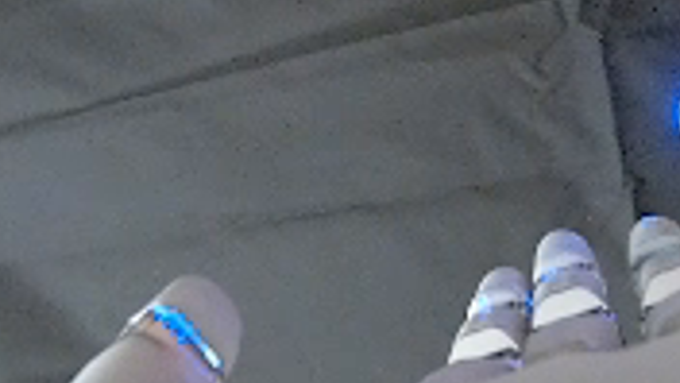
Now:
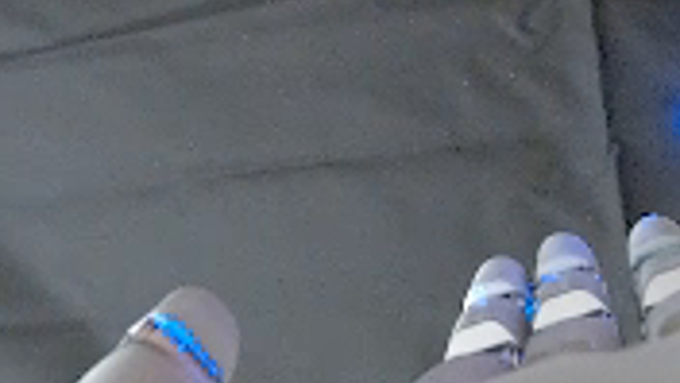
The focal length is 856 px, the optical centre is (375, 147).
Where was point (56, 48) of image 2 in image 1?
[93, 107]
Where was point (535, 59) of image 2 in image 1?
[549, 101]
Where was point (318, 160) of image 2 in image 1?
[346, 204]
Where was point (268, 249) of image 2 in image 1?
[301, 291]
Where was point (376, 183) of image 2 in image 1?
[402, 225]
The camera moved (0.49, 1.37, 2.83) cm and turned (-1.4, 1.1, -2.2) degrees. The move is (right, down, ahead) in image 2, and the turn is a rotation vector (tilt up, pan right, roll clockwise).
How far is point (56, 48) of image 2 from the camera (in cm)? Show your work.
Match in image 1: (93, 107)
Lens distortion: small, but non-square pixels can throw off triangulation
Depth by eye ≈ 61.4 cm
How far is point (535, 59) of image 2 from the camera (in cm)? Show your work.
Match in image 1: (549, 101)
Lens distortion: small, but non-square pixels can throw off triangulation
Depth by eye ≈ 54.8 cm
